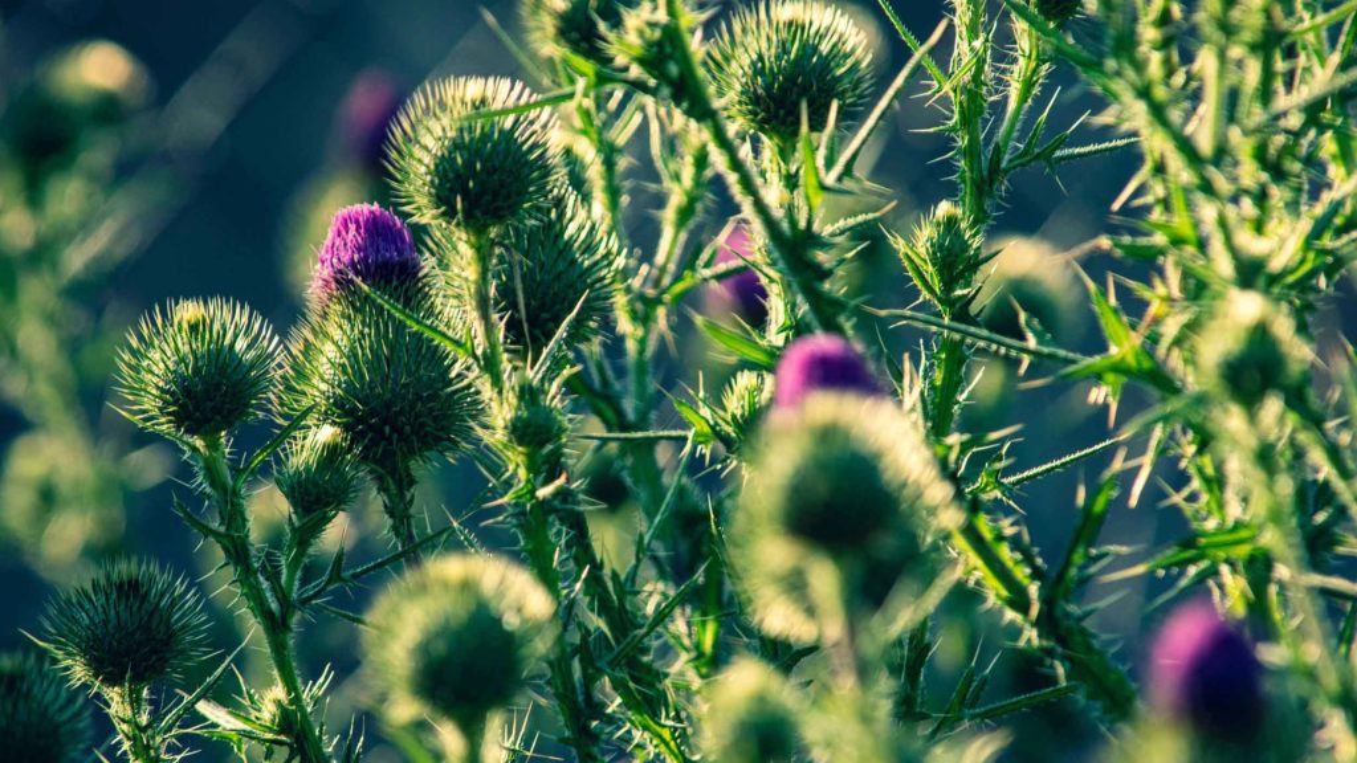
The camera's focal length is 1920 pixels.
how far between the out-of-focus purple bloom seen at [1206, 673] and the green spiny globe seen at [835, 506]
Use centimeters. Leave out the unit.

6.9

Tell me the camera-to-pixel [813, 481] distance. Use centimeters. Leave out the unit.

30.5

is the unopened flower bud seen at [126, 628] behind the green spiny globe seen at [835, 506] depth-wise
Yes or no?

Yes

